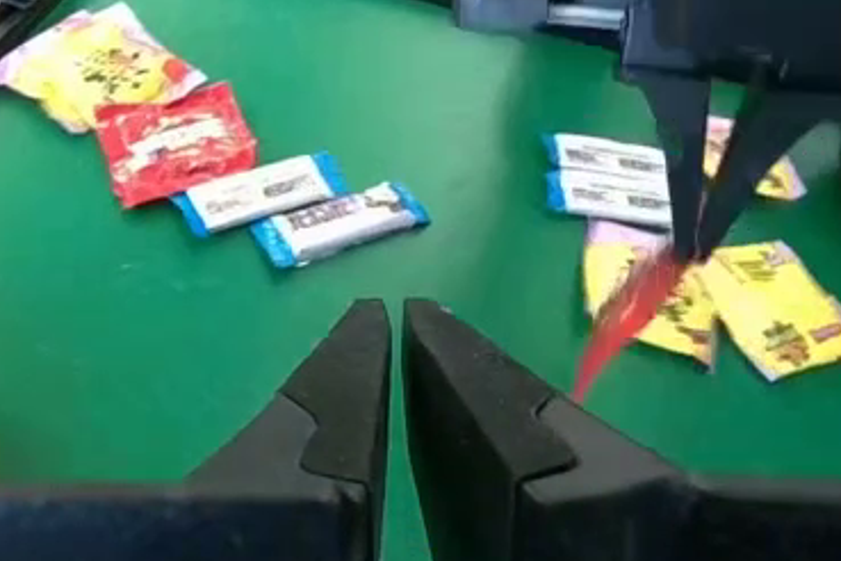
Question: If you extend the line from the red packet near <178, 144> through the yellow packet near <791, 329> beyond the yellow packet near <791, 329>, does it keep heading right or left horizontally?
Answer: Right.

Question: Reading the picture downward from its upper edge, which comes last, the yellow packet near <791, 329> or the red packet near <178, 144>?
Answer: The yellow packet.

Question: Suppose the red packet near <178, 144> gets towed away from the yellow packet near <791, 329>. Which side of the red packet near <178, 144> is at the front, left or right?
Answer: Left.

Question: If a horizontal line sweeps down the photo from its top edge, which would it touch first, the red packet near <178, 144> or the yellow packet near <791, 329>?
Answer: The red packet.

